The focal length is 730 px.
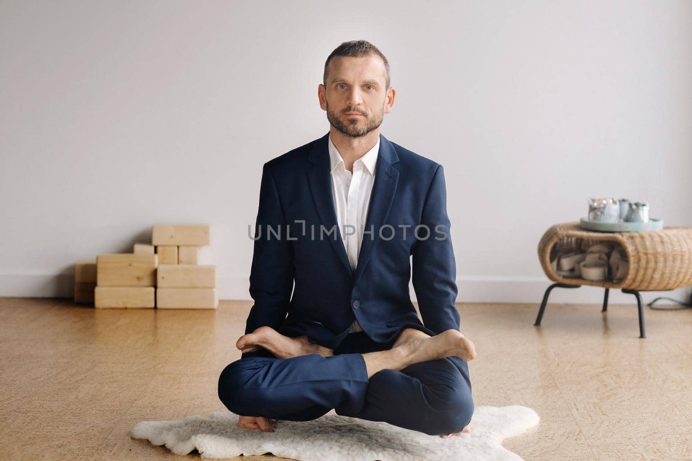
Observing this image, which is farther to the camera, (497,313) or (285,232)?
(497,313)

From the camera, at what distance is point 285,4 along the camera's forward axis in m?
4.07

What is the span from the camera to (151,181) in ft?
13.7

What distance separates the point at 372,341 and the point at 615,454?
749mm

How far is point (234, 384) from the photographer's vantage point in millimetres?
1894

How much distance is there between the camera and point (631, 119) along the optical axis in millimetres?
4105

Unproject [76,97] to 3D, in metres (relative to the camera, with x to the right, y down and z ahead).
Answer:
(-1.52, -0.75, 4.13)

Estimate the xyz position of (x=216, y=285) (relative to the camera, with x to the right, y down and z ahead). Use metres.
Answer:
(-0.72, 0.30, 4.07)

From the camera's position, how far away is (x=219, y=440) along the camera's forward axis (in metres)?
2.04

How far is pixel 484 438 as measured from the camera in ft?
7.00

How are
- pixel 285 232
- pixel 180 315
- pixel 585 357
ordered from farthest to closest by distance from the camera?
pixel 180 315
pixel 585 357
pixel 285 232

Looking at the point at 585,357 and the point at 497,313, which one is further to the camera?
the point at 497,313

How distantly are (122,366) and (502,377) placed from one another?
148cm

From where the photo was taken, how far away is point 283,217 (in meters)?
2.15

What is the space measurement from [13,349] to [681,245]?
2989mm

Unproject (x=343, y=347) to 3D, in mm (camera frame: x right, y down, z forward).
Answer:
(-8, 339, 2127)

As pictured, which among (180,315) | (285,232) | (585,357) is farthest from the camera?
(180,315)

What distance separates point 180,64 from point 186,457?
2649 mm

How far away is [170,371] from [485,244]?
2.07 metres

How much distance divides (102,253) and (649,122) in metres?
3.19

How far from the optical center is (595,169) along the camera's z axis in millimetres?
4141

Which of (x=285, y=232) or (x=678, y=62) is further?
(x=678, y=62)

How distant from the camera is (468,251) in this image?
4.21 metres
